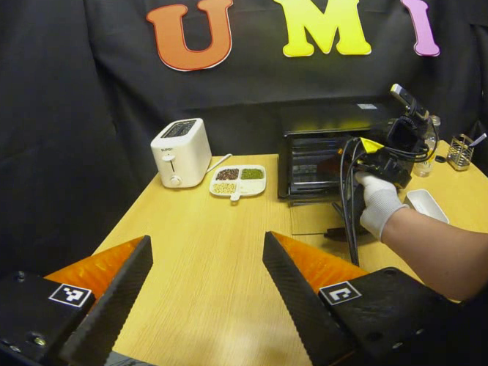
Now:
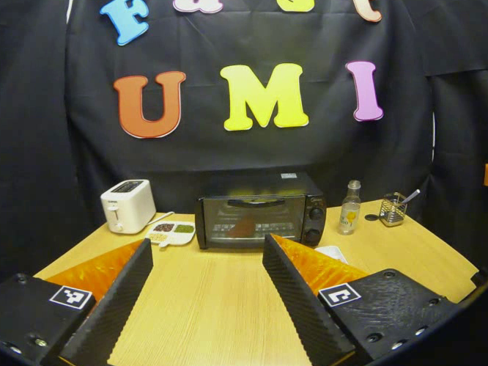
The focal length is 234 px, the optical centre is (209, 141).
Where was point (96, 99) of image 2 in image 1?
[127, 35]
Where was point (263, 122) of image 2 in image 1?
[325, 49]
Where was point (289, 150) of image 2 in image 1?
[353, 80]
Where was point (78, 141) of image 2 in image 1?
[111, 86]
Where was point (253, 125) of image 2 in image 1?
[314, 51]
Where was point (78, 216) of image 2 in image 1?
[121, 173]
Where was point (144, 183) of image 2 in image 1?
[198, 122]
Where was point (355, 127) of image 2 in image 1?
[415, 62]
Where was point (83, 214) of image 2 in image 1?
[127, 170]
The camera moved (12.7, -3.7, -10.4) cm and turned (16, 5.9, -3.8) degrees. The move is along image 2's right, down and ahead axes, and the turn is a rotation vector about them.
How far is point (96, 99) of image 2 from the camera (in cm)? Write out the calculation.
Same point in image 1: (127, 35)
Lens distortion: too large to triangulate
Estimated depth ≈ 88.5 cm
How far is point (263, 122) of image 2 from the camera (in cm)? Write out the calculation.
Same point in image 1: (325, 49)
Lens distortion: too large to triangulate
Estimated depth ≈ 87.9 cm
